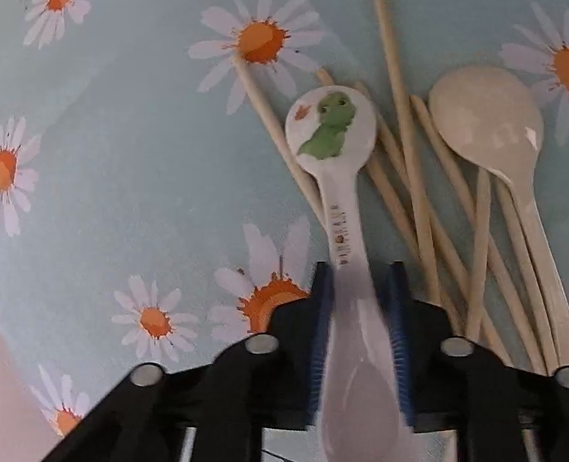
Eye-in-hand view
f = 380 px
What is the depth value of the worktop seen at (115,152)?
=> 14.7cm
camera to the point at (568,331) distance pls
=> 11.5cm
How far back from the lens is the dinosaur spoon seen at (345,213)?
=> 12.1cm
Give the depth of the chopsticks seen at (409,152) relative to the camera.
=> 12.5cm
